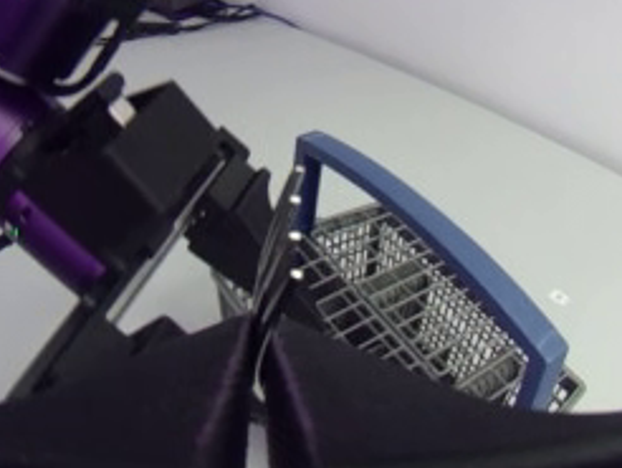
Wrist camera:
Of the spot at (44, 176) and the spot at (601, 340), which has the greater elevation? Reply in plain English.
The spot at (44, 176) is higher.
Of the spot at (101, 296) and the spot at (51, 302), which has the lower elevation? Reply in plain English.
It's the spot at (51, 302).
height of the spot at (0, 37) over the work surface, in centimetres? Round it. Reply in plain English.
Its height is 33 cm.
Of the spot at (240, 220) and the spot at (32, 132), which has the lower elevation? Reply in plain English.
It's the spot at (240, 220).
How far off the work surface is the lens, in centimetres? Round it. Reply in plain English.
It's 40 cm up.
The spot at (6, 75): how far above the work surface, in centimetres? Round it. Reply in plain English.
Its height is 32 cm.
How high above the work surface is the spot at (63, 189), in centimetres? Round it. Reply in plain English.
It's 29 cm up.
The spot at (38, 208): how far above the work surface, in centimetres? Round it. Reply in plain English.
It's 28 cm up.
